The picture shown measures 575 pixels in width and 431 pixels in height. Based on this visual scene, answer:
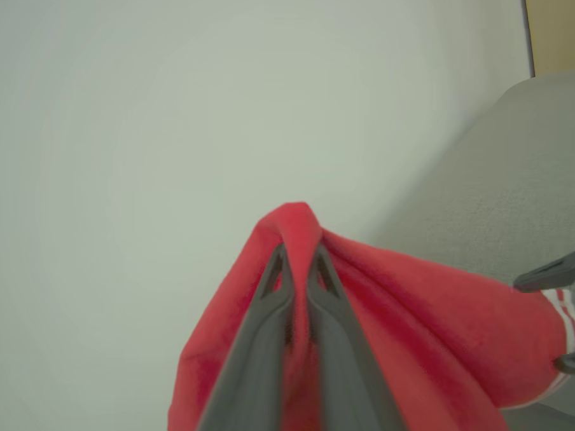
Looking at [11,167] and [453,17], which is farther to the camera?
[453,17]

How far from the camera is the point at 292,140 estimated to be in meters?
0.60

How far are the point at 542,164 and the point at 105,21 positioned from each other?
2.373ft

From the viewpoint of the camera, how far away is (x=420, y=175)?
2.927 feet

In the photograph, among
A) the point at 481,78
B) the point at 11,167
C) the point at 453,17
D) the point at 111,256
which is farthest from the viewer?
the point at 481,78

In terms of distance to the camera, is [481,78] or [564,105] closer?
[564,105]

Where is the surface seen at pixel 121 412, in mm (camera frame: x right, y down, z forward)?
(-234, 279, 444)

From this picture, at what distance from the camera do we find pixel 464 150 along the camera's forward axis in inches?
29.00

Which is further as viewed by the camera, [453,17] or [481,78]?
[481,78]

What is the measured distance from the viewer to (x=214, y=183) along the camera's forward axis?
0.51m

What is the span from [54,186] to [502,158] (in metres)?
0.77

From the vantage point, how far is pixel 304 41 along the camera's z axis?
603 millimetres

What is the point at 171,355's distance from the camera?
1.589 ft

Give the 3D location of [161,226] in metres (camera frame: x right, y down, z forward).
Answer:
(-0.185, 0.017, 0.467)

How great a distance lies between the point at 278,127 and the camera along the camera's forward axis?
22.92 inches

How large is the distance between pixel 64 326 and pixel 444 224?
0.58 m

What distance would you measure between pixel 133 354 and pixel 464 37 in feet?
4.30

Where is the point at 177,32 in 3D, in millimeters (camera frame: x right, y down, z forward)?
(-164, -272, 457)

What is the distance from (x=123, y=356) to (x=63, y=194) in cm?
23.6

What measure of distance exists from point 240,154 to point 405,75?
56.5 cm

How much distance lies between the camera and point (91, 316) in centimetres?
41.8

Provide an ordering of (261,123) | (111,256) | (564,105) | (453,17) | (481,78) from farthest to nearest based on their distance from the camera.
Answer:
(481,78) > (453,17) > (564,105) > (261,123) > (111,256)

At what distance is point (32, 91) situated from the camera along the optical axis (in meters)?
0.36
